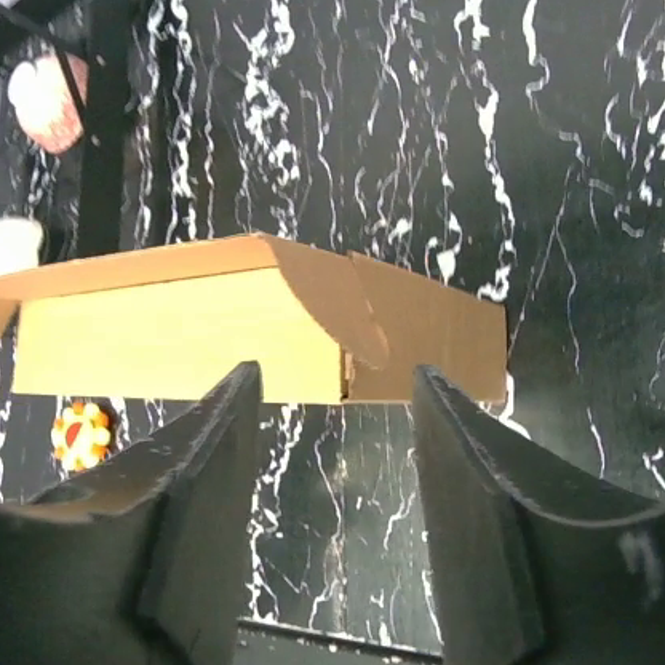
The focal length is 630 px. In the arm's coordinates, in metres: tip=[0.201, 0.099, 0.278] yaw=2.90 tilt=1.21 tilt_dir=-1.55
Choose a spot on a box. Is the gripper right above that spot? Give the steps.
Box: pixel (152, 323)
Where the gripper would land: (609, 421)
Error right in the image ≈ -0.177 m
Error up in the image ≈ 0.049 m
Image right, in the arm's axes = (cos(yaw), sin(yaw)) = (cos(2.90), sin(2.90)) = (-0.971, 0.239)
Image up, in the arm's axes = (-sin(yaw), cos(yaw)) = (-0.239, -0.971)
Move = error right × image right + error up × image up = -0.177 × (-0.971, 0.239) + 0.049 × (-0.239, -0.971) = (0.160, -0.090) m
New position = tip + move = (0.201, 0.099) + (0.160, -0.090) = (0.361, 0.009) m
Length of the move = √(0.160² + (-0.090)²) = 0.184 m
Lined up (within 0.02 m)? 0.184 ≥ 0.02, so no
